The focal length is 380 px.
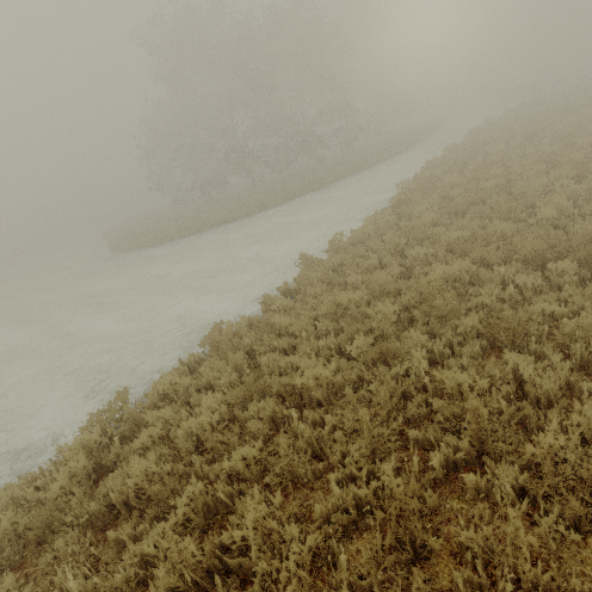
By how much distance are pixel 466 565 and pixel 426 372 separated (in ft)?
8.99

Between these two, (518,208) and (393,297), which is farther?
(518,208)

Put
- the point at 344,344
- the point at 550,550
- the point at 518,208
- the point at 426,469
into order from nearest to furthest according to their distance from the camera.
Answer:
the point at 550,550 → the point at 426,469 → the point at 344,344 → the point at 518,208

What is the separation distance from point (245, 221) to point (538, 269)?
20.2m

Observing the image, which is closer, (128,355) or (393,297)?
(393,297)

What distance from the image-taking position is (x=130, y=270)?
22.2 metres

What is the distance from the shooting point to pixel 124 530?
440cm

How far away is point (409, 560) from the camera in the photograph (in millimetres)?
3255

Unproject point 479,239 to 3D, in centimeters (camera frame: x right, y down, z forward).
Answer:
(431, -133, 882)

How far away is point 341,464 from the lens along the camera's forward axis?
14.6 ft

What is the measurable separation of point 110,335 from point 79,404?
4.49m

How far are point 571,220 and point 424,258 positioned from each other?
332cm

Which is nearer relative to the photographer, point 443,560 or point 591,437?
point 443,560

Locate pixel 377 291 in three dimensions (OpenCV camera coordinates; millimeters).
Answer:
(1733, -89, 7968)

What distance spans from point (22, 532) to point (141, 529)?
173 cm

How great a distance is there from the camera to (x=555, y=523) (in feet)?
10.1

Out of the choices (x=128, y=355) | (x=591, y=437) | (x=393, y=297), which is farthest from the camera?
(x=128, y=355)

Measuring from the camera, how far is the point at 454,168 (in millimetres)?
16781
